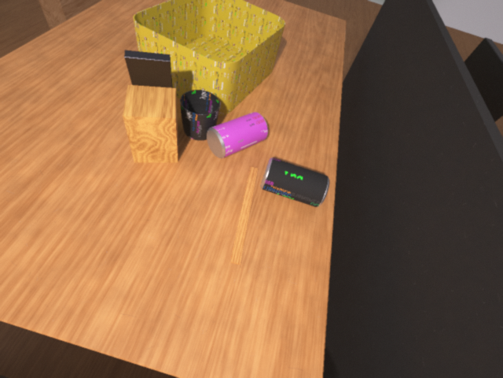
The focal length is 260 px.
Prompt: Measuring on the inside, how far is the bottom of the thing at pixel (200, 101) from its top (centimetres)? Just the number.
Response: 6.9

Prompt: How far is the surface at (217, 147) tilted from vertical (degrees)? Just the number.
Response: 0

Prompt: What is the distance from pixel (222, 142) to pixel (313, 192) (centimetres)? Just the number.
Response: 20.0

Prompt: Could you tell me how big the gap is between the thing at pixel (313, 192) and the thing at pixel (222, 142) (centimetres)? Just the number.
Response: 6.1

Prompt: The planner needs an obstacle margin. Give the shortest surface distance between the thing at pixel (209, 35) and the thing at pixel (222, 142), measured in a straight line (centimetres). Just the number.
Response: 6.3

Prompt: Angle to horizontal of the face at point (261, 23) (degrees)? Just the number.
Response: 90

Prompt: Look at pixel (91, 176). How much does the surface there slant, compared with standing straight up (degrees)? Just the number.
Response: 90

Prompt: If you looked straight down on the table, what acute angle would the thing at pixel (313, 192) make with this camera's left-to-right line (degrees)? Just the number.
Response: 15

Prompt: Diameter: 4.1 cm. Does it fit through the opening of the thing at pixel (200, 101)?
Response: Yes.

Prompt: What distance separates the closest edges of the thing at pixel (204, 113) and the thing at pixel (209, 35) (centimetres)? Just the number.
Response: 2.1

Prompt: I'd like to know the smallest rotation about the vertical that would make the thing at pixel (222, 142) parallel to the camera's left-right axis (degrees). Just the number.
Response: 38

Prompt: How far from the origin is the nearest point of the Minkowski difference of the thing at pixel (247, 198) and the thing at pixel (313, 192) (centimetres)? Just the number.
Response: 1.1

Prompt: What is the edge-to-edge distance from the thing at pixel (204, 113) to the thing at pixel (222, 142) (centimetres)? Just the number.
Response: 0.8

